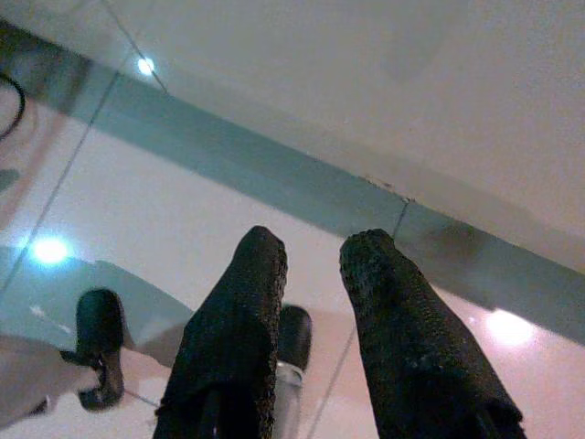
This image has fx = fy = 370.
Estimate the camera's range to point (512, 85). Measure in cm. 23.4 centimetres
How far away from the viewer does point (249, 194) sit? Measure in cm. 65.0 centimetres
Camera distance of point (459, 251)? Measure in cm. 63.1 centimetres
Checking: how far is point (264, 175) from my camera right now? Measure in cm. 65.4 centimetres
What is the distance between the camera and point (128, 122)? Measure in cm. 67.0 centimetres
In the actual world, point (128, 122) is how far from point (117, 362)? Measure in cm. 41.7 centimetres
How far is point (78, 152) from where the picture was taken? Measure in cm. 66.4 centimetres
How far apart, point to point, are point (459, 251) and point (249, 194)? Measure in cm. 37.6 centimetres
